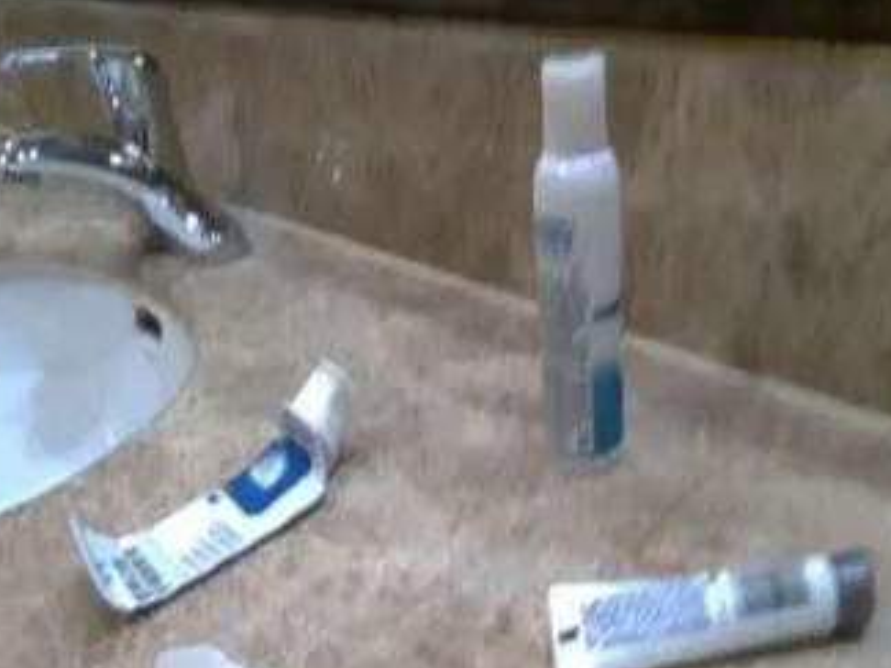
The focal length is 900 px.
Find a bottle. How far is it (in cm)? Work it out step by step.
Location: (578, 218)
Endpoints: (538, 261), (620, 259)
Apparent span = sqrt((620 - 538)^2 + (261 - 259)^2) = 82 px
Real span: about 3.6 cm
Distance from the camera = focal length * real span / apparent span = 900 * 3.6 / 82 = 39.5 cm
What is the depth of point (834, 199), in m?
0.425
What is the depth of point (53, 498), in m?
0.452
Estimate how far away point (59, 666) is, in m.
0.355
